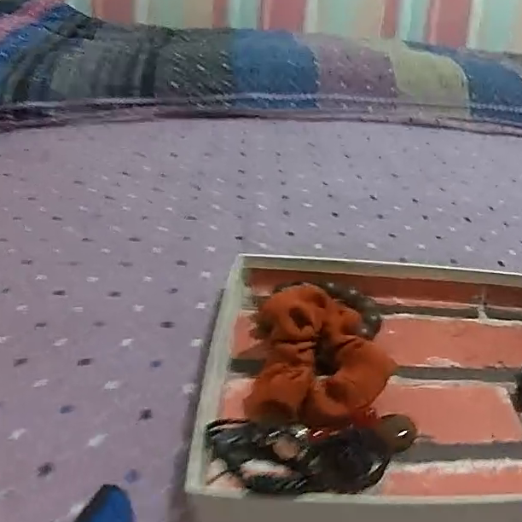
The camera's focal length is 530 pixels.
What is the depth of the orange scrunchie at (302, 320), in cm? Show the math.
Actual size ≈ 8.0 cm
Edges: (267, 349), (394, 369)
Size in the image = sqrt((394 - 267)^2 + (369 - 349)^2) = 129 px
Depth = focal length * actual size / size in the image = 530 * 8.0 / 129 = 32.9 cm
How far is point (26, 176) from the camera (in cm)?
63.8
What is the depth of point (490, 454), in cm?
30.9
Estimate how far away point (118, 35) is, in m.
1.093
